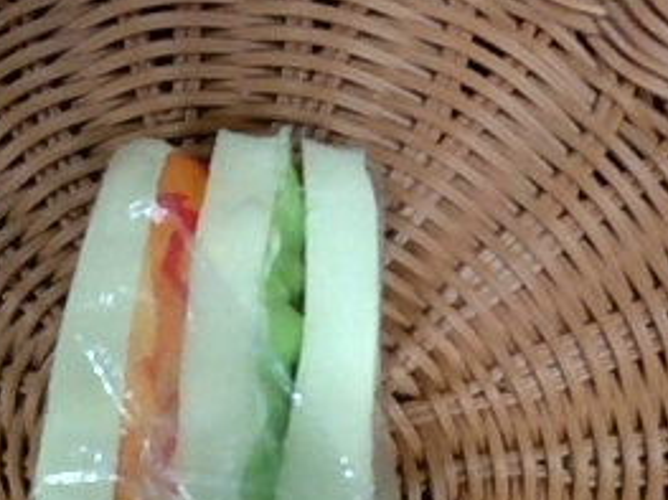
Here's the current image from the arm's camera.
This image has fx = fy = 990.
<question>Which is at a greater distance from the camera, the surface at <311, 277> or the surface at <598, 376>?</question>
<answer>the surface at <598, 376></answer>
<question>Which is at a greater distance from the camera, the surface at <107, 450> or the surface at <626, 217>?</question>
<answer>the surface at <626, 217></answer>
<question>Find the real distance, not the image one, between the surface at <466, 85> and the surface at <339, 148>. Give it in mm. Don't use digits.</question>
<answer>twenty-seven millimetres</answer>
<question>Looking at this photo, what's the depth of the surface at <339, 148>? Give it in mm. Don't use digits.</question>
<answer>one hundred ninety-two millimetres</answer>
<question>The surface at <466, 85> — depth? Give it in mm. Don't use digits.</question>
<answer>one hundred eighty-five millimetres</answer>
